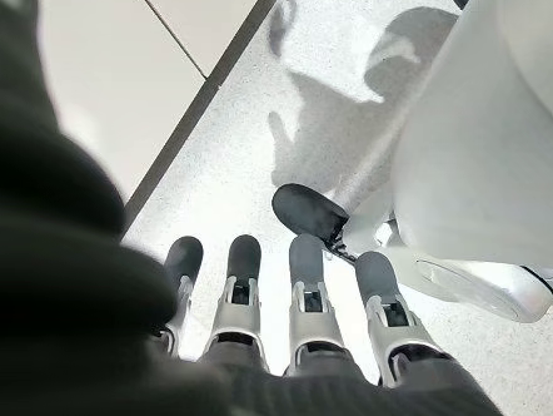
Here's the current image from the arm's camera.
**the depth at pixel (275, 31)? No need to be exact.**
55 cm

**Pixel (106, 152) closer than 29 cm to the lens? Write 1 for yes and 0 for no.**
0

**How far does pixel (279, 9) sit from pixel (305, 217)? No need to be exact.**
29 cm

**At what distance from the camera does pixel (305, 217) appear? No need to be exact.**
49 cm

**What's the range from the camera to pixel (164, 241)? No need to be exact.**
54 cm

**i need the depth for pixel (279, 9)
No need to be exact.**
55 cm

**the depth at pixel (239, 176)? No need to be exact.**
55 cm

**Estimate the real-world distance between pixel (106, 152) and pixel (150, 217). No need to be exact.**
17 cm

